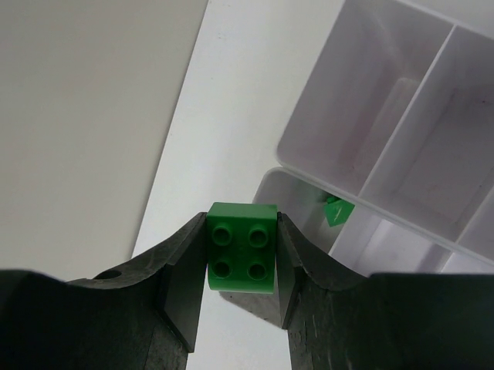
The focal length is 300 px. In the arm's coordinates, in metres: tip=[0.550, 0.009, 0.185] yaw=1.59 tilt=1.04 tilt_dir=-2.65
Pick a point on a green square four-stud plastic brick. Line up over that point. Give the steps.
Green square four-stud plastic brick: pixel (241, 229)
Going straight down, the gripper lands at: (341, 207)
Error right in the image ≈ 0.012 m (as if seen from straight overhead; perspective puts the point's pixel left of the landing spot)
Error up in the image ≈ -0.001 m
Image right, in the arm's axes = (cos(yaw), sin(yaw)) = (cos(1.59), sin(1.59)) = (-0.019, 1.000)
Image up, in the arm's axes = (-sin(yaw), cos(yaw)) = (-1.000, -0.019)
Move = error right × image right + error up × image up = 0.012 × (-0.019, 1.000) + (-0.001) × (-1.000, -0.019) = (0.001, 0.012) m
Target = tip + move = (0.550, 0.009) + (0.001, 0.012) = (0.551, 0.021) m
Distance to move = √(0.001² + 0.012²) = 0.012 m
Lined up before moving (within 0.02 m)? 0.012 < 0.02, so yes
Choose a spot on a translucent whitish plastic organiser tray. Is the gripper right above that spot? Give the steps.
Translucent whitish plastic organiser tray: pixel (353, 122)
Going straight down, the gripper lands at: (341, 207)
Error right in the image ≈ 0.013 m
Error up in the image ≈ 0.066 m
Image right, in the arm's axes = (cos(yaw), sin(yaw)) = (cos(1.59), sin(1.59)) = (-0.019, 1.000)
Image up, in the arm's axes = (-sin(yaw), cos(yaw)) = (-1.000, -0.019)
Move = error right × image right + error up × image up = 0.013 × (-0.019, 1.000) + 0.066 × (-1.000, -0.019) = (-0.066, 0.012) m
Target = tip + move = (0.550, 0.009) + (-0.066, 0.012) = (0.484, 0.021) m
Distance to move = √((-0.066)² + 0.012²) = 0.067 m
Lined up (within 0.02 m)? 0.067 ≥ 0.02, so no
